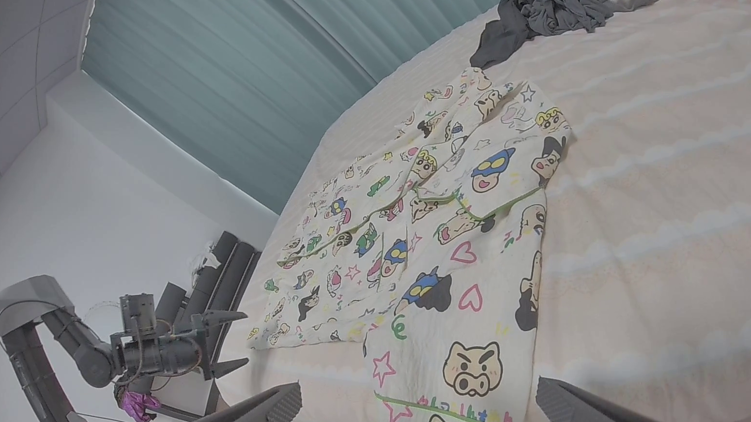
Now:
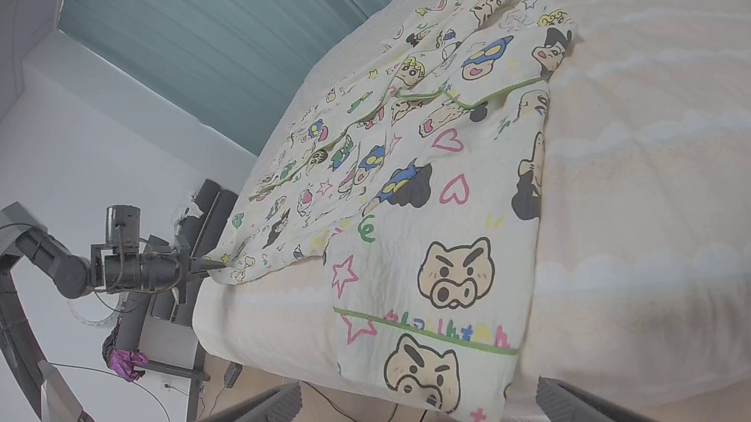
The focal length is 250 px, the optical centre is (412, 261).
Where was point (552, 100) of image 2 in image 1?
[548, 213]
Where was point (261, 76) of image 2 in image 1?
[278, 135]
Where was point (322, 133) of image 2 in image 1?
[345, 215]
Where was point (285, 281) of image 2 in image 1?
[321, 358]
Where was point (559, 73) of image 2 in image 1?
[555, 180]
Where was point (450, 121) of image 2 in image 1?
[464, 232]
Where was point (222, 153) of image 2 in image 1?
[240, 206]
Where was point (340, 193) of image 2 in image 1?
[369, 282]
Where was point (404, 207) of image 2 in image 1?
[429, 311]
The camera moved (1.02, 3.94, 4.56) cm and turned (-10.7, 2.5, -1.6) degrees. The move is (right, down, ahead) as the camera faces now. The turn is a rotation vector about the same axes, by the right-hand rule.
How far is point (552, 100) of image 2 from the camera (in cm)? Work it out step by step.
In image 1: (548, 213)
Lens distortion: too large to triangulate
Depth ~ 14.4 cm
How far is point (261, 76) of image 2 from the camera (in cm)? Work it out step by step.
In image 1: (278, 135)
Lens distortion: too large to triangulate
Depth ~ 140.0 cm
